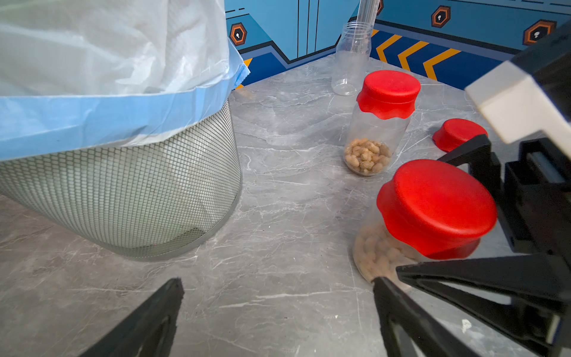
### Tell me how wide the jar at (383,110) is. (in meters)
roughly 0.071 m

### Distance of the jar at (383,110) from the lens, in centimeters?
It's 24.7 cm away.

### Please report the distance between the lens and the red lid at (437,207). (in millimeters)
Roughly 140 mm from the viewpoint.

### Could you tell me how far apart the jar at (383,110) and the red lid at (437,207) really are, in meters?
That's roughly 0.145 m.

